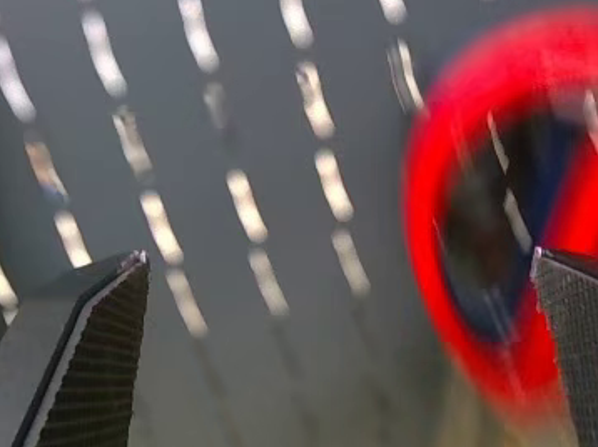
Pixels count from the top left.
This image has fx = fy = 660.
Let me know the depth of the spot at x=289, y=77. roughly 15 cm
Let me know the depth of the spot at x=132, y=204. roughly 15 cm
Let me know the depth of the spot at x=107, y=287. roughly 8 cm
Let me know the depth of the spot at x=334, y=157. roughly 15 cm
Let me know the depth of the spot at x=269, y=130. roughly 15 cm
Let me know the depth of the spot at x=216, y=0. roughly 14 cm
